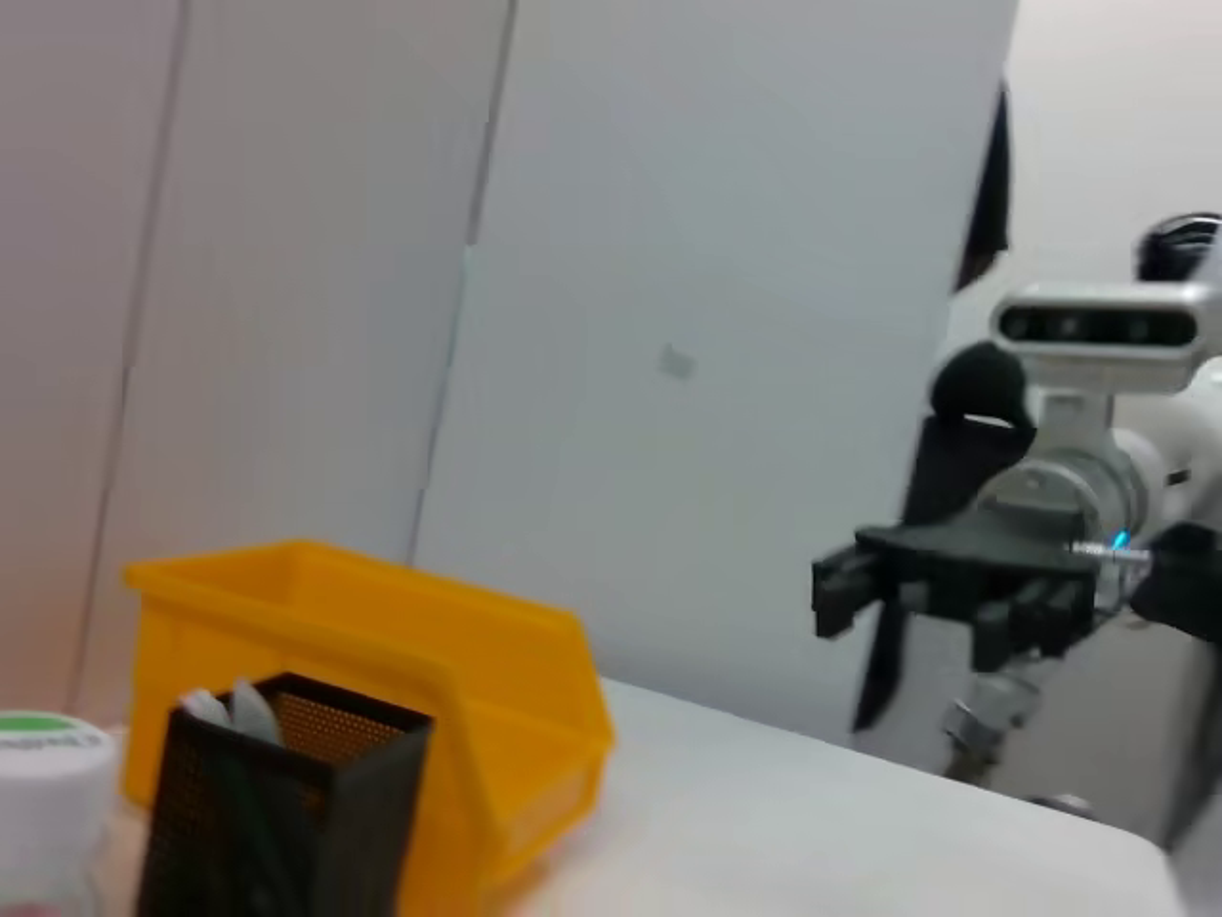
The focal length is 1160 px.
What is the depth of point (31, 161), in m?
0.527
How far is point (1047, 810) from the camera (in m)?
0.832
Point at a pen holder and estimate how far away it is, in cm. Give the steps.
Location: (294, 830)
Edge pixels: (159, 785), (411, 829)
Apparent size = sqrt((411 - 159)^2 + (829 - 785)^2) = 256 px
Real size ≈ 9.6 cm
Depth = focal length * real size / apparent size = 1160 * 9.6 / 256 = 43.5 cm
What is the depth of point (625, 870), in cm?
61.3
